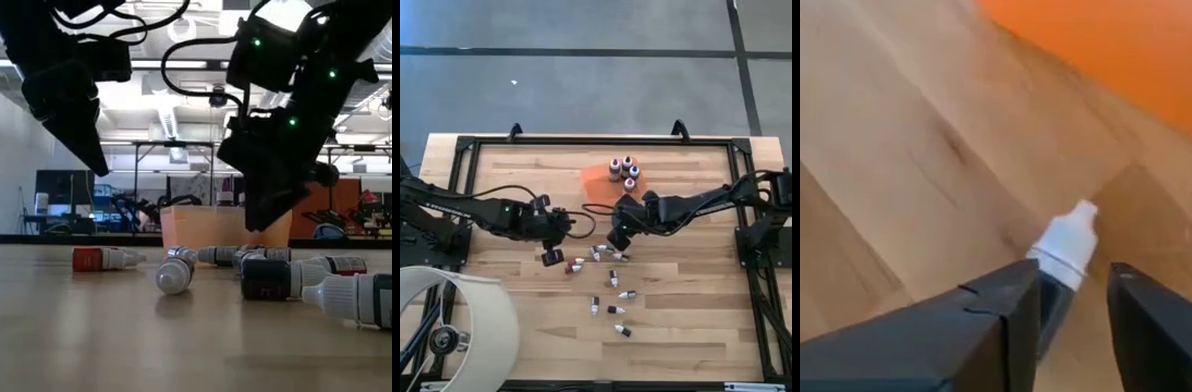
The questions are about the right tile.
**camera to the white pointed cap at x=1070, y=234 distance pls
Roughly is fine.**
13 cm

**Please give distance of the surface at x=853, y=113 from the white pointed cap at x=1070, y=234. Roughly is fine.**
8 cm

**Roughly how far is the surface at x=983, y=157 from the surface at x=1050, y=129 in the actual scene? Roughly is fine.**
2 cm

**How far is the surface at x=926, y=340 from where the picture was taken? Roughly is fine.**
6 cm

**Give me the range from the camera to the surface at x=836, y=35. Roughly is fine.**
16 cm

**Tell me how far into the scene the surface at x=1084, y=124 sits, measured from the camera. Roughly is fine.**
15 cm

